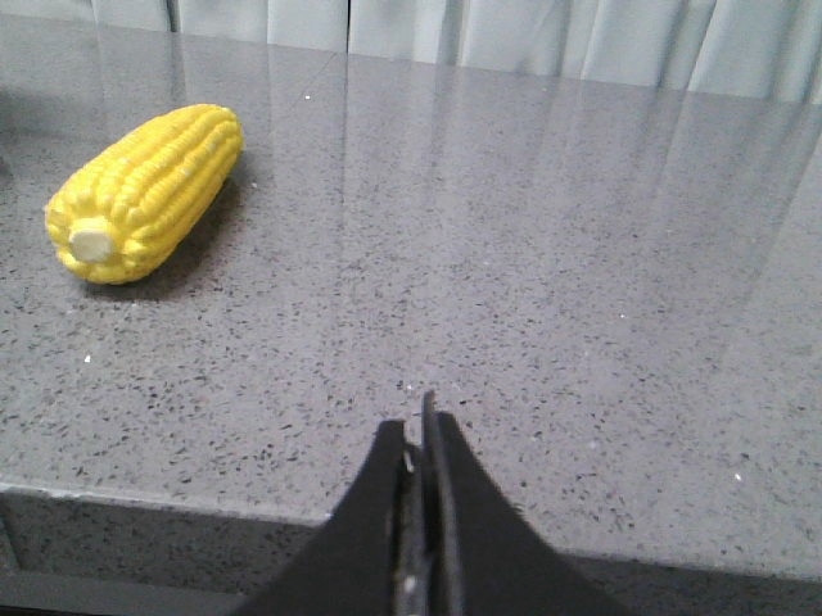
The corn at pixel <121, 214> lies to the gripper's left.
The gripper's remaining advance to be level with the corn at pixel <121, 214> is 14 centimeters.
